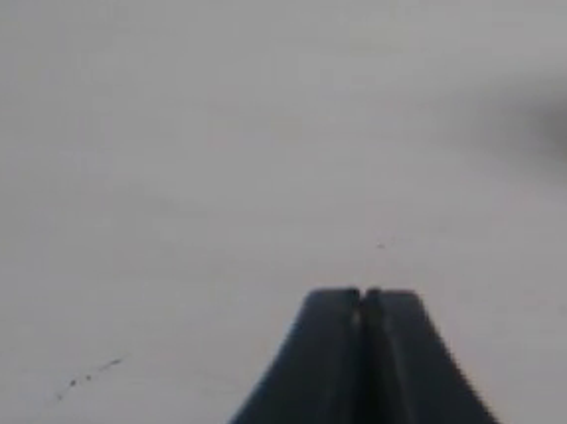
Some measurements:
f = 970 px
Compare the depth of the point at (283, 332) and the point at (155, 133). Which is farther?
The point at (155, 133).
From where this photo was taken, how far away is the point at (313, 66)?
Roughly 47 cm.
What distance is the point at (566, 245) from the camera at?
Roughly 38 cm.
